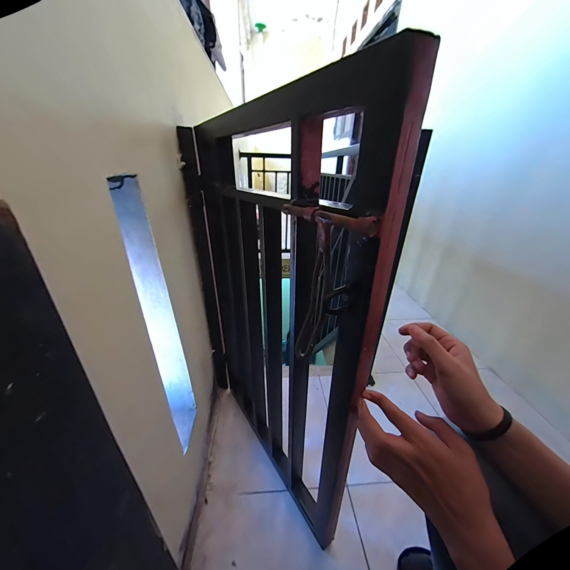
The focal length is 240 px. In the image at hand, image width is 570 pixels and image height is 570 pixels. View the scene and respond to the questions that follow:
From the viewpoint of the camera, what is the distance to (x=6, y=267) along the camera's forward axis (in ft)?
0.548

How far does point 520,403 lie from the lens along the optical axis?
969 mm

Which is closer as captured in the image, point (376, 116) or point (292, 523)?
point (376, 116)

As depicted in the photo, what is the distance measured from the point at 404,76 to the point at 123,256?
382mm

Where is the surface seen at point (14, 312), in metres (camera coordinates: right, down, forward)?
(-0.194, 0.020, 0.173)

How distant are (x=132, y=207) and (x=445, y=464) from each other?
0.595 m

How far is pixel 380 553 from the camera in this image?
57.9 cm

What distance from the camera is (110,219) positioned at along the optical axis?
1.061ft

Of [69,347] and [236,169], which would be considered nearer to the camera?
[69,347]

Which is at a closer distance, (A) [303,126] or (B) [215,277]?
(A) [303,126]

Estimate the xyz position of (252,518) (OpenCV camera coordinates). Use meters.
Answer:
(-0.085, 0.618, 0.637)

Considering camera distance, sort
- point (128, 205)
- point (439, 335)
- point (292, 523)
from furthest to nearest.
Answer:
point (292, 523) → point (128, 205) → point (439, 335)

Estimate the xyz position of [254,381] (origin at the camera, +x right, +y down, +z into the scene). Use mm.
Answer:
(-88, 281, 704)

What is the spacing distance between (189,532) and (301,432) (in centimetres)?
37.0

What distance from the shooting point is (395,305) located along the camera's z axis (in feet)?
5.513

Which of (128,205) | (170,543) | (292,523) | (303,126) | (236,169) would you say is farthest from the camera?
(236,169)

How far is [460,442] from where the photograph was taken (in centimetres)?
30.4

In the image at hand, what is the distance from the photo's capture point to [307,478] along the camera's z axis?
2.185ft

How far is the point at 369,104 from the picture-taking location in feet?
0.706

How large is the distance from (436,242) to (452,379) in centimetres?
147.0

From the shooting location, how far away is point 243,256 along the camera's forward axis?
1.704 feet

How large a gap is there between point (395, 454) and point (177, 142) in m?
0.746

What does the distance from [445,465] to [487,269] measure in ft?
4.567
